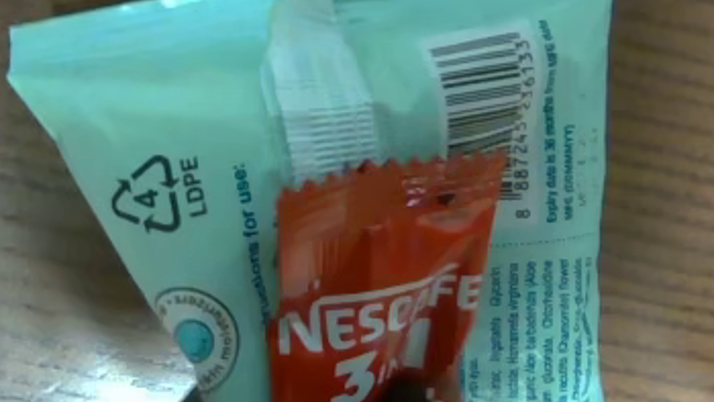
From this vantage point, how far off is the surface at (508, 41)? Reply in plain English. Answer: The estimated depth of the surface at (508, 41) from the camera is 9.2 centimetres.
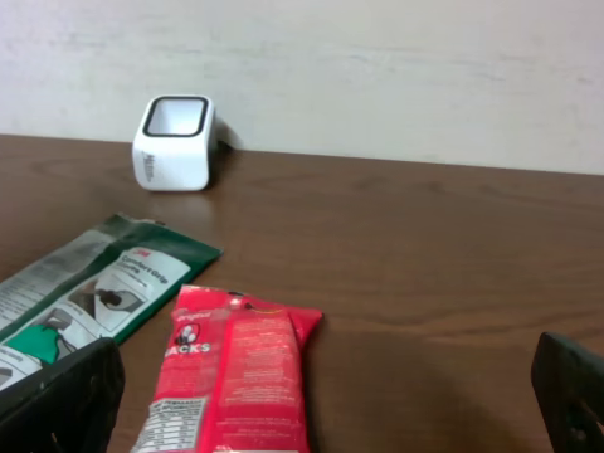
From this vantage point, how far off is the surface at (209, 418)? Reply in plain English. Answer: The estimated depth of the surface at (209, 418) from the camera is 22.4 centimetres.
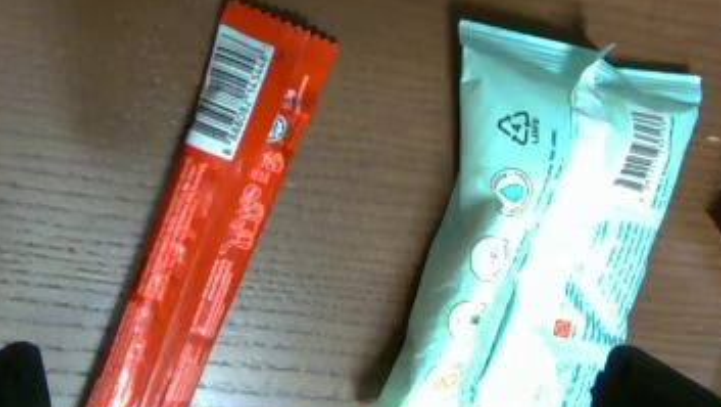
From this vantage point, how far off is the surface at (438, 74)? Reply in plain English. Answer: The estimated depth of the surface at (438, 74) from the camera is 19.6 centimetres.
